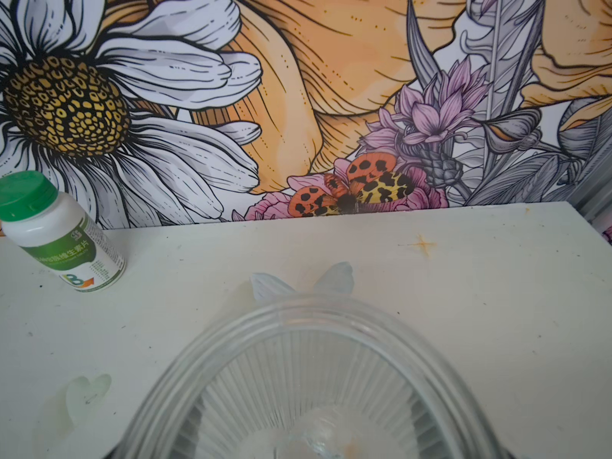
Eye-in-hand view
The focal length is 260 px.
Q: Find the difference in distance from the camera, the spot at pixel (176, 194) versus the spot at pixel (85, 341). No need to be exact.
A: ~78 millimeters
Q: If you measured straight from the spot at pixel (176, 194) to the spot at pixel (267, 164) with a ruler, what would you get? No need to be exact.
A: ~114 millimeters
Q: Is the gap between the camera and the spot at pixel (454, 134) smaller than 160 millimeters? Answer yes or no.
A: no
Q: Ranking the spot at pixel (267, 164) and the spot at pixel (570, 182) by distance from the camera, which comes out farther?
A: the spot at pixel (570, 182)
